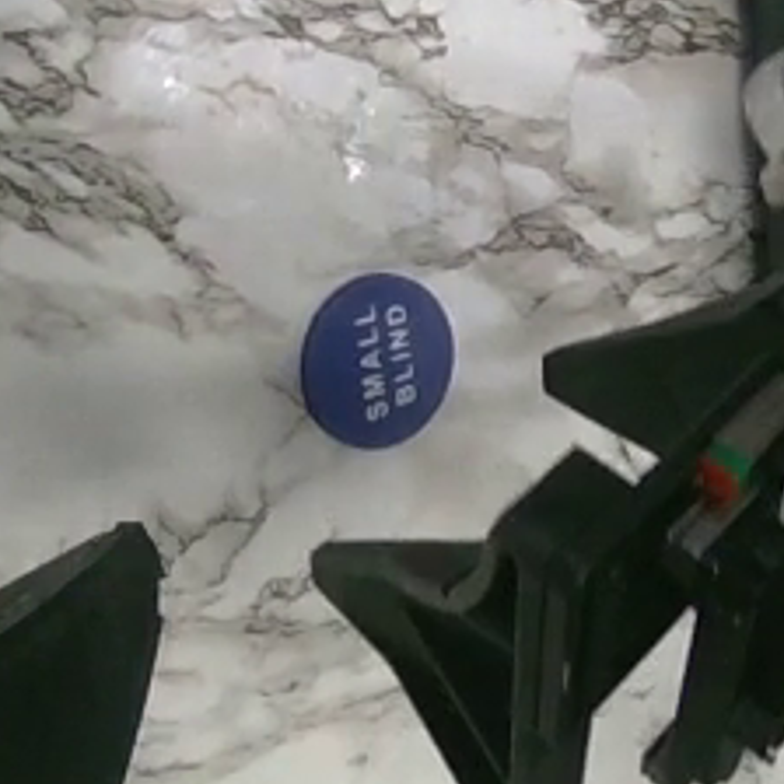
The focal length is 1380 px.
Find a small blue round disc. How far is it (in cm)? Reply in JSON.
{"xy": [379, 337], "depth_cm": 36.7}
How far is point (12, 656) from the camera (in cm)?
11.2
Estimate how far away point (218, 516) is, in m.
0.35
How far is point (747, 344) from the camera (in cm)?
29.4
